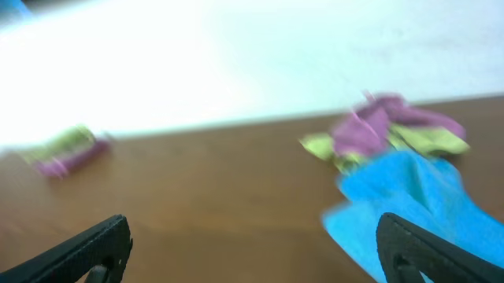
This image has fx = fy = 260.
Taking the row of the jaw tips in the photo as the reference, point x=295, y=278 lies below it.
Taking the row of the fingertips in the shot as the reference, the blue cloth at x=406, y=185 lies above it.
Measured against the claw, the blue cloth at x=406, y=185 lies right.
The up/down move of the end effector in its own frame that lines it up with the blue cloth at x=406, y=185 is 10.3 cm down.
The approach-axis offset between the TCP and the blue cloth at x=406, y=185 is 18.3 cm.
